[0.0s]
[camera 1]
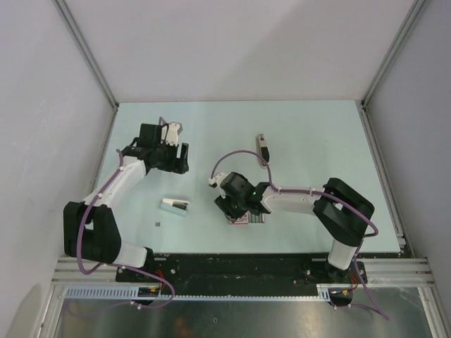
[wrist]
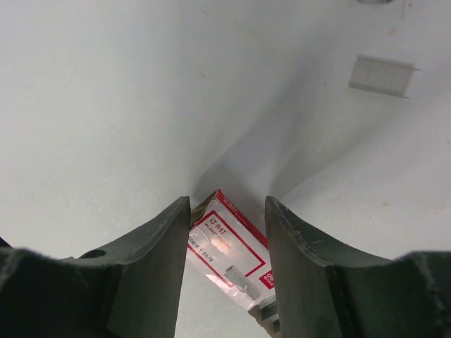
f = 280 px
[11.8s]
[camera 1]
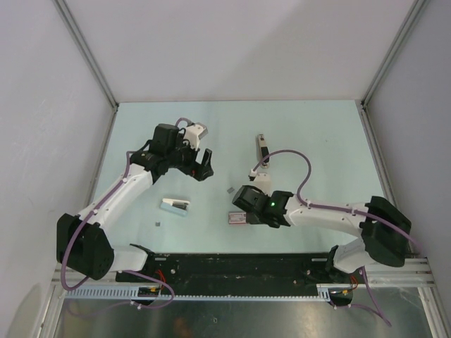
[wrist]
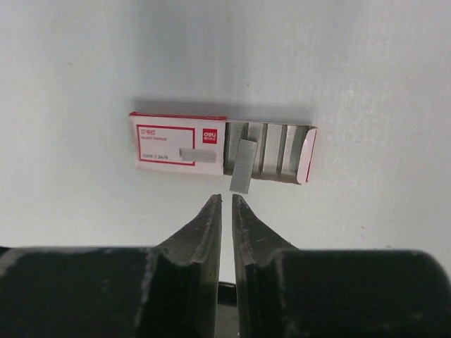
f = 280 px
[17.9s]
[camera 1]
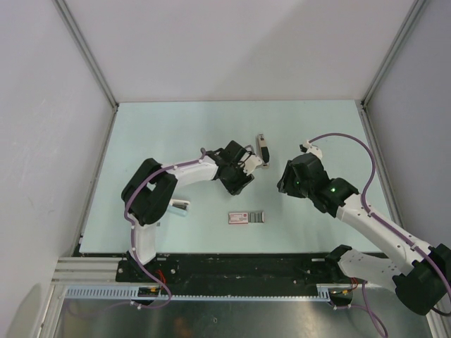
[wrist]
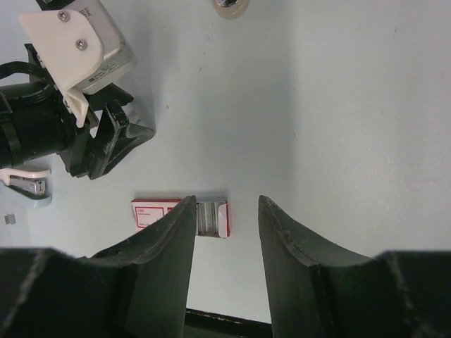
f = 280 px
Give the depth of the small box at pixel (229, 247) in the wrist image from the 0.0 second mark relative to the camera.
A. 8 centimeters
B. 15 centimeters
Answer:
B. 15 centimeters
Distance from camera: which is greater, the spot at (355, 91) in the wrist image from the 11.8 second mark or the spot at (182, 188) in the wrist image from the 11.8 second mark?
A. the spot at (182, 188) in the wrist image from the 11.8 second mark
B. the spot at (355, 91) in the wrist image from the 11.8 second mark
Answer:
A. the spot at (182, 188) in the wrist image from the 11.8 second mark
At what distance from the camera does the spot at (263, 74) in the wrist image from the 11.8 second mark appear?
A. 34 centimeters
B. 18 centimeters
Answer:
B. 18 centimeters
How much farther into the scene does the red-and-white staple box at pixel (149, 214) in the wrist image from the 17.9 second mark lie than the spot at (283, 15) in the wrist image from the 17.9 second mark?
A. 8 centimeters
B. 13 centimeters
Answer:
A. 8 centimeters
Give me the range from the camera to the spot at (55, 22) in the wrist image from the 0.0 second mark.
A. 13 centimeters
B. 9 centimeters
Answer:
A. 13 centimeters
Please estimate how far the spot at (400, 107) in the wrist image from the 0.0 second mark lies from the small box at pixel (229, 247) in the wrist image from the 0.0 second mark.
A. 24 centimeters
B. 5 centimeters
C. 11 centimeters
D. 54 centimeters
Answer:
C. 11 centimeters
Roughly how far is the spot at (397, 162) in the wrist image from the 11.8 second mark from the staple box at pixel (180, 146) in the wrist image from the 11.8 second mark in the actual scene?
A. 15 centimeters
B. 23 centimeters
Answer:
A. 15 centimeters
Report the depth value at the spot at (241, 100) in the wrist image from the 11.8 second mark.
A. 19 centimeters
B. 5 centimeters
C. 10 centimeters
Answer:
A. 19 centimeters
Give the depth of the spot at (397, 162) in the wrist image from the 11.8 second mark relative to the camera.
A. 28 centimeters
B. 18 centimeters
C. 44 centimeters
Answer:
B. 18 centimeters
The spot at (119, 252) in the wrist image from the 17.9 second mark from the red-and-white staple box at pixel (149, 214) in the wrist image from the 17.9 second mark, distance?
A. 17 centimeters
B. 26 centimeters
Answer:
B. 26 centimeters
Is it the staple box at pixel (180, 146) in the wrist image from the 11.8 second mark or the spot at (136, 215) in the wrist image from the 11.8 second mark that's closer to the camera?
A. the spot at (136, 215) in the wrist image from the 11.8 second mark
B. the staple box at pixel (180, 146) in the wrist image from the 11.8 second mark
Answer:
B. the staple box at pixel (180, 146) in the wrist image from the 11.8 second mark
